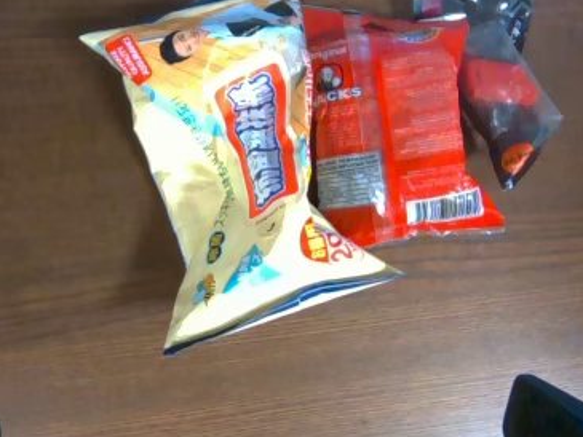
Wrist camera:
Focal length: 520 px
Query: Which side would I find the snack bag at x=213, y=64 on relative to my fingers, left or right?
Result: left
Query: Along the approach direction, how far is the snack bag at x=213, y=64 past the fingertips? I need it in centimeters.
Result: 22.4
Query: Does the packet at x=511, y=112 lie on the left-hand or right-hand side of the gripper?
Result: right
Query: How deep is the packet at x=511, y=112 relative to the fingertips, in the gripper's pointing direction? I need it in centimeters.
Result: 25.6
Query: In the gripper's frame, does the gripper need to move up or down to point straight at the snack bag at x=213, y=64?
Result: up
